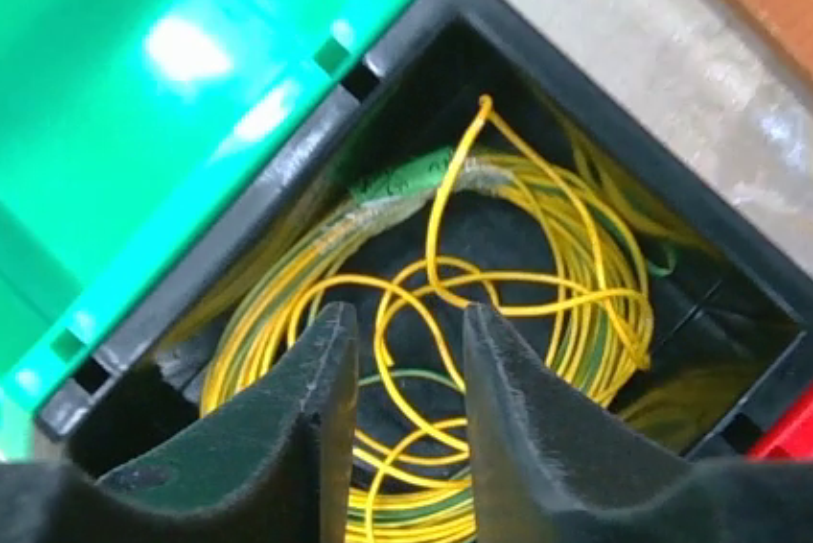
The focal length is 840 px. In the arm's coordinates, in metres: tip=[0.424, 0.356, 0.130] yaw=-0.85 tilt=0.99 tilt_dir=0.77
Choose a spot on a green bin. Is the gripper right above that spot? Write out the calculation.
Green bin: pixel (39, 41)
Where the gripper would land: (433, 312)
Gap right in the image ≈ -0.129 m
Gap up in the image ≈ 0.087 m
Image right, in the arm's axes = (cos(yaw), sin(yaw)) = (cos(-0.85), sin(-0.85)) = (0.660, -0.751)
Image up, in the arm's axes = (-sin(yaw), cos(yaw)) = (0.751, 0.660)
Move = gap right × image right + gap up × image up = -0.129 × (0.660, -0.751) + 0.087 × (0.751, 0.660) = (-0.020, 0.154) m
Goal = tip + move = (0.424, 0.356) + (-0.020, 0.154) = (0.404, 0.510) m
Length of the move = √((-0.020)² + 0.154²) = 0.155 m
Lined up (within 0.02 m)? 0.155 ≥ 0.02, so no
